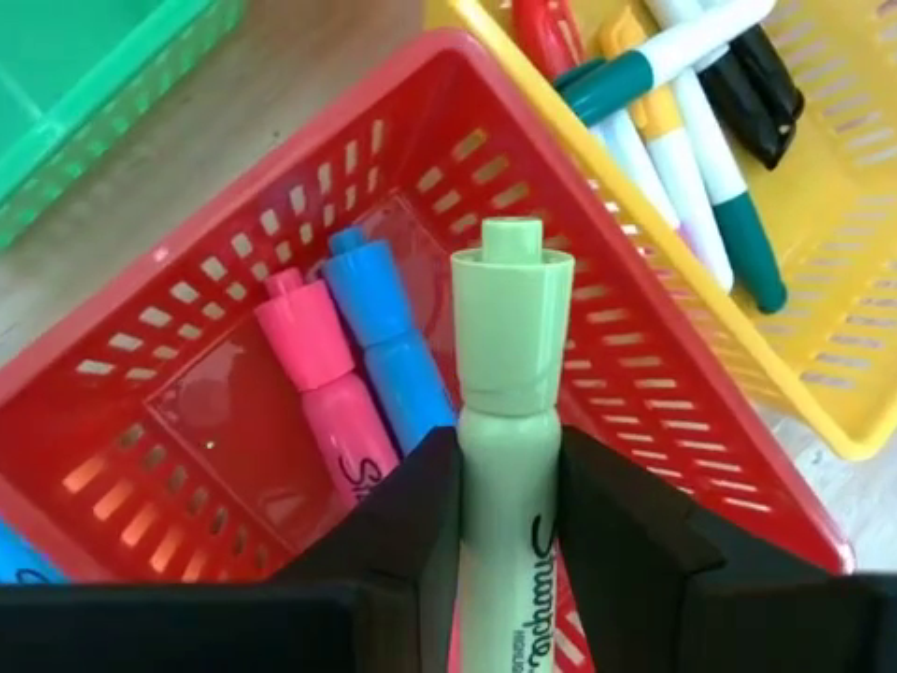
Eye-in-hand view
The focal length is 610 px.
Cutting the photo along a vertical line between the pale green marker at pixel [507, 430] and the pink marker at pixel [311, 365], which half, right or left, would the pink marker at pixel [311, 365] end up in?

left

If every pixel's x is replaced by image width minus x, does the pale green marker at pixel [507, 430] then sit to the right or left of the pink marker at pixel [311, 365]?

left

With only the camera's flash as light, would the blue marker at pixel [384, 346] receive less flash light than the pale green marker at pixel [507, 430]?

yes

